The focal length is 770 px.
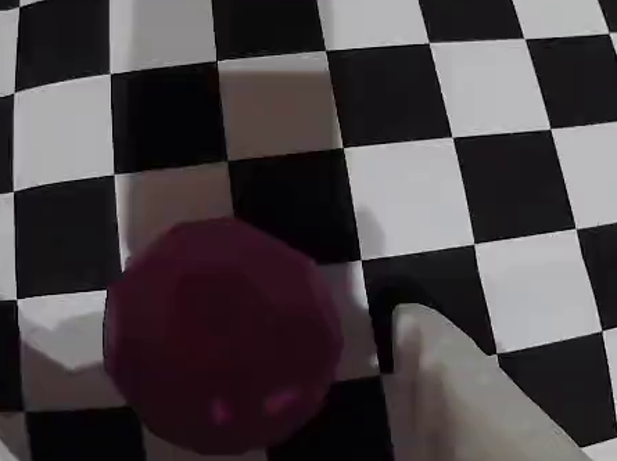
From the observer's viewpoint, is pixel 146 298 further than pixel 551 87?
No

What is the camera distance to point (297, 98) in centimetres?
13.7

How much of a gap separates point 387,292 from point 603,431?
0.047 metres

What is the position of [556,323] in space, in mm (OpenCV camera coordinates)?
(44, 17, 128)

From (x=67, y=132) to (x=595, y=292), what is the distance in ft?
0.332

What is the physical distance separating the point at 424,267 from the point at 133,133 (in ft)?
0.187

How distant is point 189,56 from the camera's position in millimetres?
139

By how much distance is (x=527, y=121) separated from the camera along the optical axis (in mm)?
139

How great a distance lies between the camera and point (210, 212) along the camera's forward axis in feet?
0.429

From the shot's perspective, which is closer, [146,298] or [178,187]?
[146,298]

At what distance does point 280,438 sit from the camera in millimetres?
103

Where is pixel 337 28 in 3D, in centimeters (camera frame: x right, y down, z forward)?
(0.5, -3.9, 14.2)

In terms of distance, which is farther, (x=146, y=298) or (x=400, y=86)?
(x=400, y=86)

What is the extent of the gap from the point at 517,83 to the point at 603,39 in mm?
24

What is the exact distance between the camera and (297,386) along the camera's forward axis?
0.325 ft

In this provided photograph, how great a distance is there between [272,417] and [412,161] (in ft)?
0.188

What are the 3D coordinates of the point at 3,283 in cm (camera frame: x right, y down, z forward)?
(-5.4, 1.0, 12.5)

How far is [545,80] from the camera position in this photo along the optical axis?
142 millimetres

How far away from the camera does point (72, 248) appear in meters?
0.128

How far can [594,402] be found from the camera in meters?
0.124

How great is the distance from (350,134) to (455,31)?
32 mm
